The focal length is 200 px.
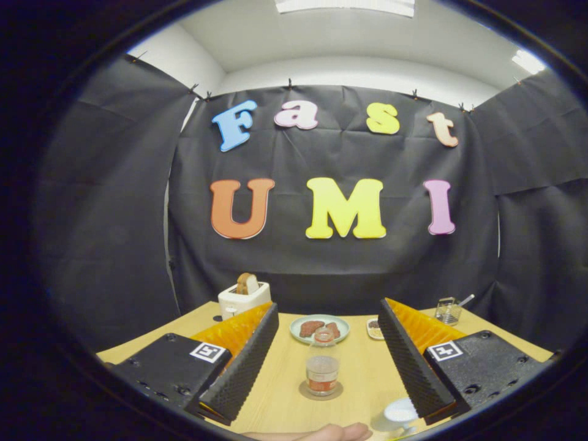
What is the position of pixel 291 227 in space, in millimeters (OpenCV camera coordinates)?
(-9, 33, 822)

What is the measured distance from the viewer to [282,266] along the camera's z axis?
0.796m

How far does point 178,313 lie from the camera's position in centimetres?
81.0

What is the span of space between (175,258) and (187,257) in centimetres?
8.3

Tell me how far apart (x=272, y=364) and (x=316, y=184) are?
2.518 ft

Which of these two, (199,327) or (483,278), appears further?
(483,278)

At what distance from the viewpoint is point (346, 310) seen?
2.405 feet

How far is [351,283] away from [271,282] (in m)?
0.329

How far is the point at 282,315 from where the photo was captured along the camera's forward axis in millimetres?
716

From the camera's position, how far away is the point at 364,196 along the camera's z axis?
0.808m

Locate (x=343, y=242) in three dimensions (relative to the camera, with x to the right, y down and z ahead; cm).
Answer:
(19.7, 10.0, 78.4)

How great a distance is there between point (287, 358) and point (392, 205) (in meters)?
0.765

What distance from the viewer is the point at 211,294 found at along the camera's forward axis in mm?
843

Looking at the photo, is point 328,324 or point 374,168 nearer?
point 328,324

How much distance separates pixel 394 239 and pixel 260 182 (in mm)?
645

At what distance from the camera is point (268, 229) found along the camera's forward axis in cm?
83.3

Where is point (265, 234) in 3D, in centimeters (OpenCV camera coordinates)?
(-12.0, 6.8, 83.0)

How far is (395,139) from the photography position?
2.721 ft

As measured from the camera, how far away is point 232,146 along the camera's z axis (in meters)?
0.928

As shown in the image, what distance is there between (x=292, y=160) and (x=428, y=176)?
2.137 feet

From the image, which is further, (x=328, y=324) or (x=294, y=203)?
(x=294, y=203)
